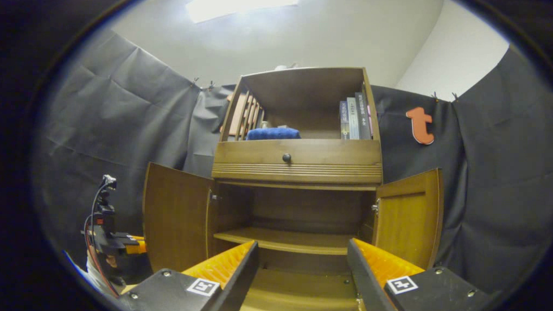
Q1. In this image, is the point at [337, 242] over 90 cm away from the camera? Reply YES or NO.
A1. NO

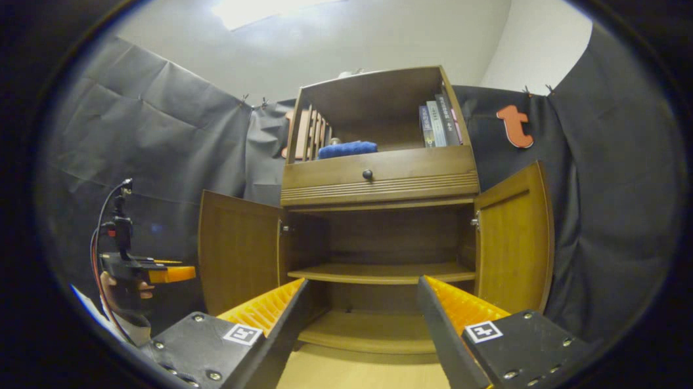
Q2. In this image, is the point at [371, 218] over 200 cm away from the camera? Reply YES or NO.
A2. NO

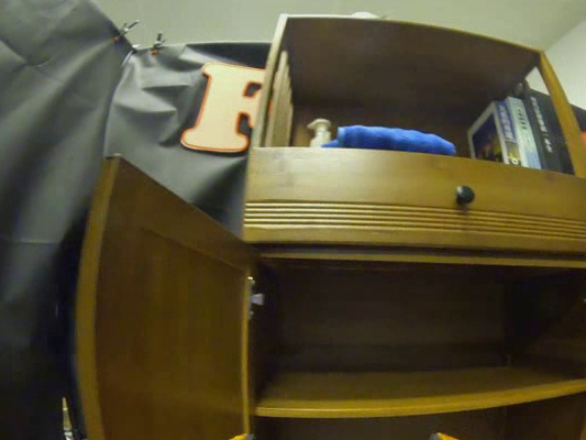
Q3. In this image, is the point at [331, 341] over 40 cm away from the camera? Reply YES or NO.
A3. YES

